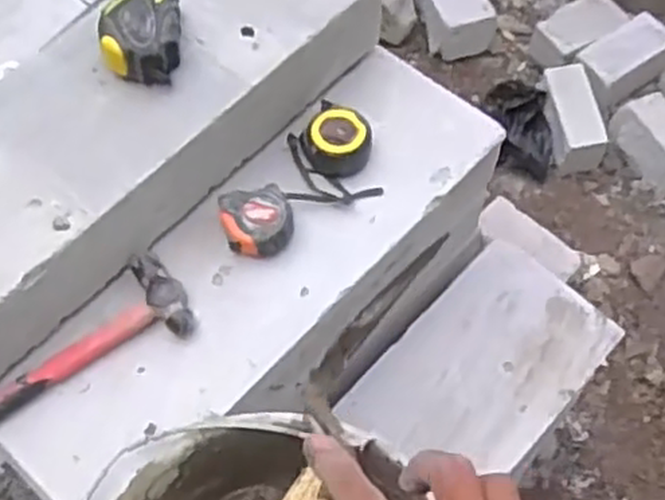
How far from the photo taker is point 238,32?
78.7cm

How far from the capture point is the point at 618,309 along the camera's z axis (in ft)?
4.593

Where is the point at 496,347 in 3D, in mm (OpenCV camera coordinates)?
(188, 112, 955)

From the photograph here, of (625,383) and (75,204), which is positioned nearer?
(75,204)

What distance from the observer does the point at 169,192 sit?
76.3cm

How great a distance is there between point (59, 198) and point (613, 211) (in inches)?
42.11

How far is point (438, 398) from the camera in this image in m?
0.939

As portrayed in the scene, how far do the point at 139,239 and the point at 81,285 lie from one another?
0.069 meters

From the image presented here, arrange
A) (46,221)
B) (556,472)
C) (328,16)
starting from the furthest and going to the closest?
(556,472) → (328,16) → (46,221)

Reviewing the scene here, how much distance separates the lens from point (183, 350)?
2.489 ft

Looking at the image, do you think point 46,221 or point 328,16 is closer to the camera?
point 46,221

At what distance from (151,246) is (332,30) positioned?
0.889ft

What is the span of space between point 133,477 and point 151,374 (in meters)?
0.096

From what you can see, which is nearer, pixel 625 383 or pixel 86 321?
pixel 86 321

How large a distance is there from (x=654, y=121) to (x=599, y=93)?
0.109 metres

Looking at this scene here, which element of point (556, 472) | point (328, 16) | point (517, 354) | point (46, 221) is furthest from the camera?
point (556, 472)

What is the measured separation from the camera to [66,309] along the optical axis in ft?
2.484

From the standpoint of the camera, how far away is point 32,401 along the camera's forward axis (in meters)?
0.729

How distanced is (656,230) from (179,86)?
3.338ft

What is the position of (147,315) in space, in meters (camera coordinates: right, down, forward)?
(-0.173, 0.061, 0.764)

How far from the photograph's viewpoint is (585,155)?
4.921 ft

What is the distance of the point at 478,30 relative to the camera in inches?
61.60

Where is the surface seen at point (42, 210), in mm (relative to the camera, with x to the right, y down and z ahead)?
(-251, -34, 708)
